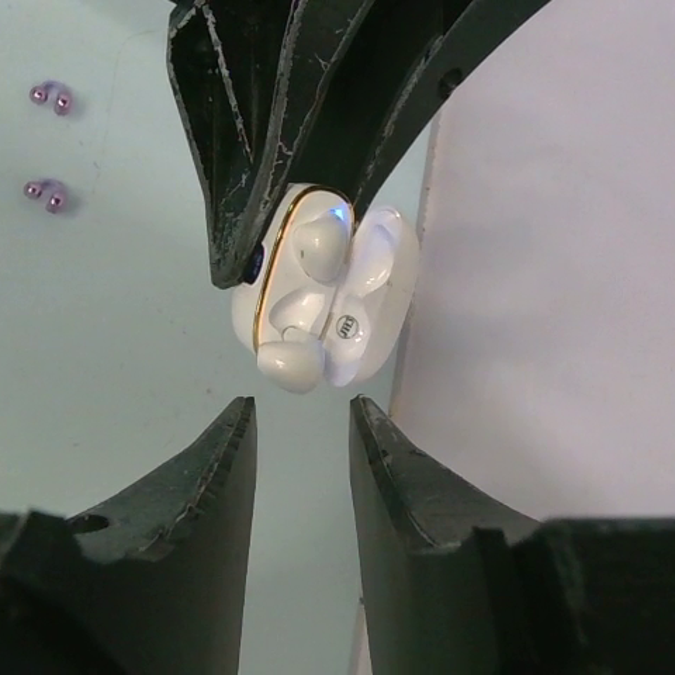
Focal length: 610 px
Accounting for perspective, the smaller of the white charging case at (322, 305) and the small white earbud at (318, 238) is the small white earbud.
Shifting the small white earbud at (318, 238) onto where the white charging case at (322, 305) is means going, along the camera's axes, 1 millimetre right, 18 millimetres down and 7 millimetres forward.
